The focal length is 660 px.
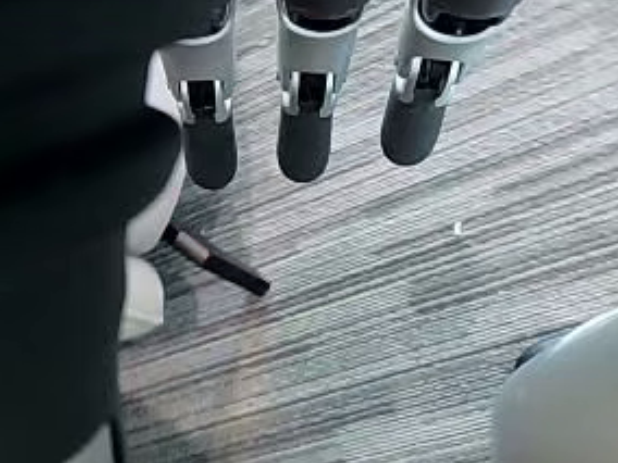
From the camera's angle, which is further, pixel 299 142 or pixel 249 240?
pixel 249 240

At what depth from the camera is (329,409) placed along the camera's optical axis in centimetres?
62.8

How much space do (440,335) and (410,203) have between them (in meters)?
0.125

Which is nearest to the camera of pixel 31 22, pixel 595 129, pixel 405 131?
pixel 31 22

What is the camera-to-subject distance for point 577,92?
58.9 cm

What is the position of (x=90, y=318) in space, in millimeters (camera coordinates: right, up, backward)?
(-21, -8, -62)

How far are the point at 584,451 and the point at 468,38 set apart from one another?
0.084 metres

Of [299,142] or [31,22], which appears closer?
[31,22]

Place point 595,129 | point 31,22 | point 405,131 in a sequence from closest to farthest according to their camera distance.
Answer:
point 31,22, point 405,131, point 595,129

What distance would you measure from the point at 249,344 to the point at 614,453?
554 millimetres

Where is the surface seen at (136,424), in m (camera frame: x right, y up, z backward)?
(-0.185, -0.205, -0.693)

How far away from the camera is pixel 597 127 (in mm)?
579

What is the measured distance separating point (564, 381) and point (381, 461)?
488 millimetres

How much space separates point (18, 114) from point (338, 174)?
0.623 metres

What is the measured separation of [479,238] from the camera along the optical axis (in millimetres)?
598

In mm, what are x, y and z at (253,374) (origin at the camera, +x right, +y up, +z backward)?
(-57, -144, -661)

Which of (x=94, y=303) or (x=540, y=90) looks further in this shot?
(x=540, y=90)

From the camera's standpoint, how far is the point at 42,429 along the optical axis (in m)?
0.061

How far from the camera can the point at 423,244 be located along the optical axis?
0.620 metres

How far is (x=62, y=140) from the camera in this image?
0.173 ft

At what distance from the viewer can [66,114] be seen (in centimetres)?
5.2

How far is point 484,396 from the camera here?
58.3 centimetres

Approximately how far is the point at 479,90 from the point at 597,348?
1.658 ft
